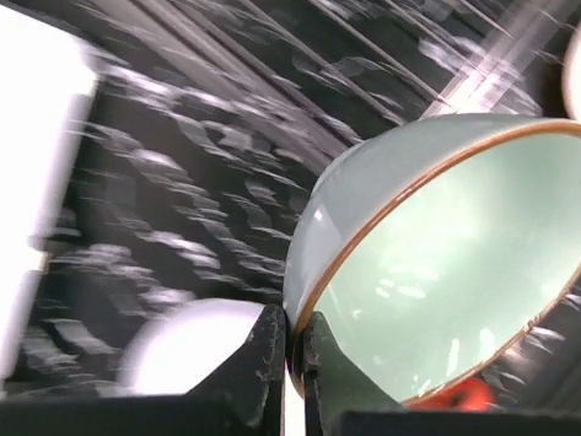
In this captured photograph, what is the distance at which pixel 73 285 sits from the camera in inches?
19.01

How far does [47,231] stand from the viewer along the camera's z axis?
0.445m

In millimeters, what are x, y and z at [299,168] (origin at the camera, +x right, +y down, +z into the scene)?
(8, -41, 409)

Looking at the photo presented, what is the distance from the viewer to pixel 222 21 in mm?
414

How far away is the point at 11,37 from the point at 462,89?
0.368 meters

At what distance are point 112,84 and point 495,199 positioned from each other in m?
0.379

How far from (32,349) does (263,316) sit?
18.63 inches

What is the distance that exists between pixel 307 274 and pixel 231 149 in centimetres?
31.2

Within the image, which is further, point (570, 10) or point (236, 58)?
point (236, 58)

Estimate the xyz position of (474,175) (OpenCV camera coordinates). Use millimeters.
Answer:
(67, -16, 174)

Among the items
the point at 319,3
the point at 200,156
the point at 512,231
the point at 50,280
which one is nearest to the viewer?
the point at 512,231

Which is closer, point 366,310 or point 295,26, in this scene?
point 366,310

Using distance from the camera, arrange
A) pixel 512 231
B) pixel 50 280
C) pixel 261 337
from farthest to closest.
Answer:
pixel 50 280 → pixel 512 231 → pixel 261 337

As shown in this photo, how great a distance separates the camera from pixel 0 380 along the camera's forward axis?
1.495 feet

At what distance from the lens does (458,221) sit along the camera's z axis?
0.592 ft

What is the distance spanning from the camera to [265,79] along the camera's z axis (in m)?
0.409

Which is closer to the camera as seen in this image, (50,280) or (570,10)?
(570,10)

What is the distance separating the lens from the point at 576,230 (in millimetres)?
164

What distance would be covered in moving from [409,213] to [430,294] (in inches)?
1.37

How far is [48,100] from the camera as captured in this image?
16.79 inches

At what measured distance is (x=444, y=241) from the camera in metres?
0.183

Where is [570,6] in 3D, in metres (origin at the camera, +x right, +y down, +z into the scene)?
(0.201, -0.151, 0.344)
